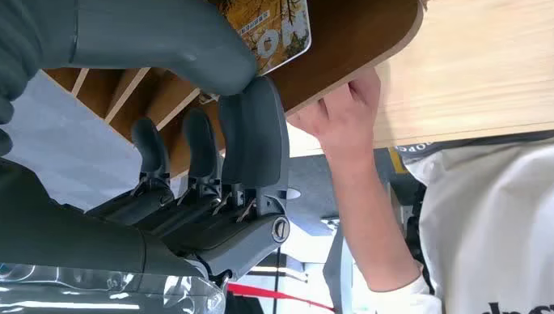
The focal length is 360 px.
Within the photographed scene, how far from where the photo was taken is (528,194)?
0.688 meters

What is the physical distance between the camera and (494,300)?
65.4 centimetres

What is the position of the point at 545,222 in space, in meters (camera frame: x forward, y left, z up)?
(0.667, -0.483, -0.117)

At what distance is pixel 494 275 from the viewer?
0.665 meters

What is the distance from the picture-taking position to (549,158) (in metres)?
0.699

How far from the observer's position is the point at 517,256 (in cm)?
66.3

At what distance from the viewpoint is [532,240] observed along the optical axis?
66.4 centimetres

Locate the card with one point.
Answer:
[268, 13]

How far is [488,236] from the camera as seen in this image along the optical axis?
685 millimetres

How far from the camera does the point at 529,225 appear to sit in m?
0.671
